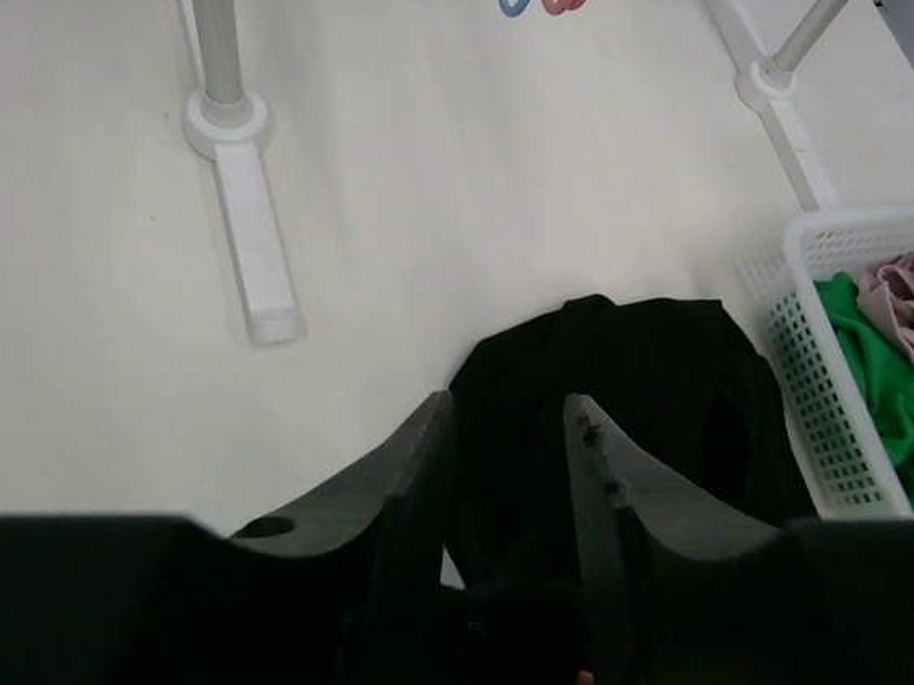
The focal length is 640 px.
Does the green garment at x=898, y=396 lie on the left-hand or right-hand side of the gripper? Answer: right
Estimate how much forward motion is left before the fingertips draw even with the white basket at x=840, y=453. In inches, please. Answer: 6.0 inches
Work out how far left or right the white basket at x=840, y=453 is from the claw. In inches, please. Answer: right 9.4 inches
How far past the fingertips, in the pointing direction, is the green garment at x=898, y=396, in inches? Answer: 6.8 inches
